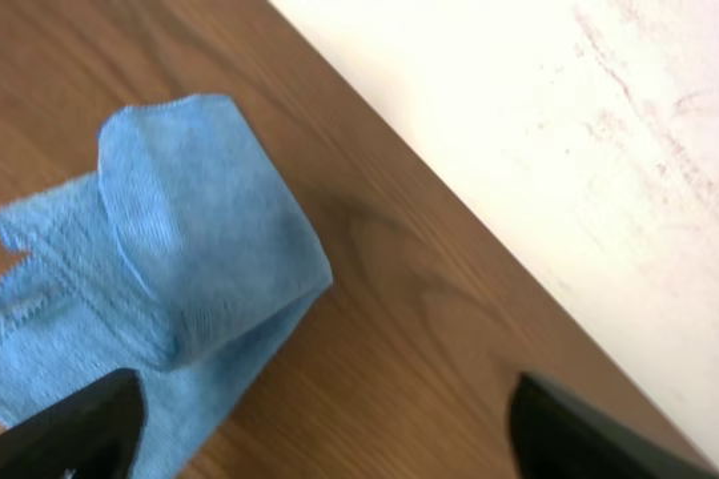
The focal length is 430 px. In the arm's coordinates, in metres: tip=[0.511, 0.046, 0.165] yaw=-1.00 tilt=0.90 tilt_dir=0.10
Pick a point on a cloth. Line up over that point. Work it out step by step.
Cloth: at (169, 278)
Spot straight below the gripper: (165, 384)
Gap right in the picture ≈ -0.012 m
Gap up in the picture ≈ 0.047 m
Picture right, in the arm's axes = (cos(yaw), sin(yaw)) = (cos(-1.00), sin(-1.00)) = (0.540, -0.841)
Picture up, in the arm's axes = (-sin(yaw), cos(yaw)) = (0.841, 0.540)
Move = gap right * picture right + gap up * picture up = -0.012 * (0.540, -0.841) + 0.047 * (0.841, 0.540) = (0.033, 0.035) m
New position = tip + move = (0.511, 0.046) + (0.033, 0.035) = (0.544, 0.081) m
Distance to move = sqrt(0.033^2 + 0.035^2) = 0.048 m
Lined up before the move (within 0.02 m)? 0.048 >= 0.02, so no
